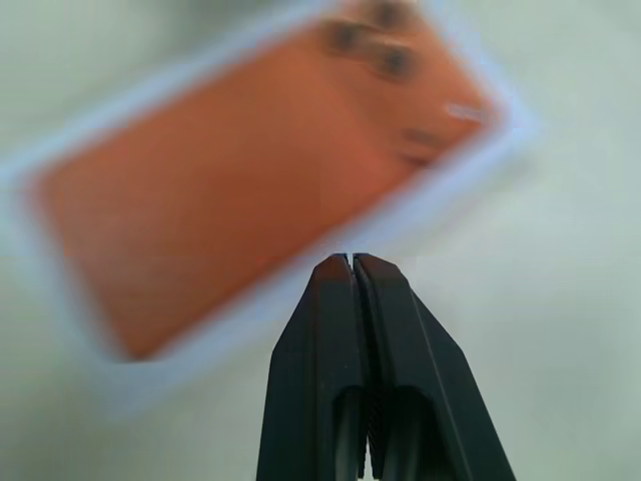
Next, the distance between the spot at (388, 455) and the spot at (390, 339). Answer in centimetres. The distance is about 1.9 cm.
Need depth of the spot at (271, 375) from the camera. Answer in centimetres. I'd say 6.2 cm.
3 cm: is the spot at (409, 380) farther than that from the camera? Answer yes or no. yes
Not the pixel distance, the real one: how far is the spot at (404, 336) from the spot at (387, 326) (centimetres)? The distance is about 0.3 cm.
Let me know the depth of the spot at (390, 339). Answer in centimetres. Depth: 6.5 cm.
